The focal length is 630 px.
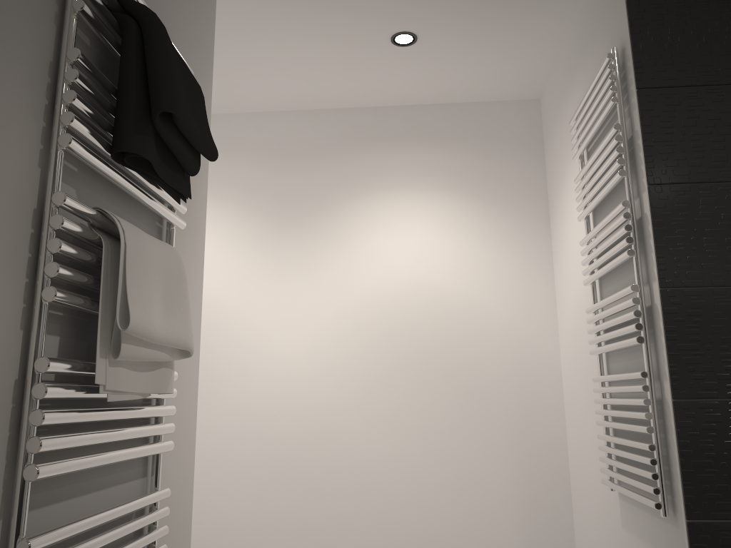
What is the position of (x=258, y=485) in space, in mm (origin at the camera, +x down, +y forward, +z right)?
(1009, 2747, -463)

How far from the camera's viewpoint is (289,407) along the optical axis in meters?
2.81

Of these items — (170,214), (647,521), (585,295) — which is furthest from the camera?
(585,295)

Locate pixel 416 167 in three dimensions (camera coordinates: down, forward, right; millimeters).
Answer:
(-409, 3012, 243)

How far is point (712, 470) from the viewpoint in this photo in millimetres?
1523

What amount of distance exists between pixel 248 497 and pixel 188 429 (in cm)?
142

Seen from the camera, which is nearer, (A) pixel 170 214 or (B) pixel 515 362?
(A) pixel 170 214

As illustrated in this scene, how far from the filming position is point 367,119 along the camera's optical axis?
3.09 meters

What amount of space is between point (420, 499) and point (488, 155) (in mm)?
1575

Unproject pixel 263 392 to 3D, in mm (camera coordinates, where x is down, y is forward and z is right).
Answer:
(622, 2835, -456)

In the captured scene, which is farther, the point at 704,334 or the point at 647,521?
the point at 647,521

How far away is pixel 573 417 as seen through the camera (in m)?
2.57

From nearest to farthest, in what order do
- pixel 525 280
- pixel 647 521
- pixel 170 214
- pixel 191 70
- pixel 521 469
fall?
pixel 170 214
pixel 191 70
pixel 647 521
pixel 521 469
pixel 525 280

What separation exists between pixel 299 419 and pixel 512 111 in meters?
1.75

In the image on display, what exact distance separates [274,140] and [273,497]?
64.9 inches

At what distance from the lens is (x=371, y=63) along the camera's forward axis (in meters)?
2.69

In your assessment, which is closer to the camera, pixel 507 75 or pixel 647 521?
pixel 647 521

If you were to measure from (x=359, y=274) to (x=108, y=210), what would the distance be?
1850 mm

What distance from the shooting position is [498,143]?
3.00 m

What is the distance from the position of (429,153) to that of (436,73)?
1.28 ft

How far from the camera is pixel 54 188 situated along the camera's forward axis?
3.01 ft

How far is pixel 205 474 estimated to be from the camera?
2774 millimetres

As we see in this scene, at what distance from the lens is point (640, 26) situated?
5.88 ft
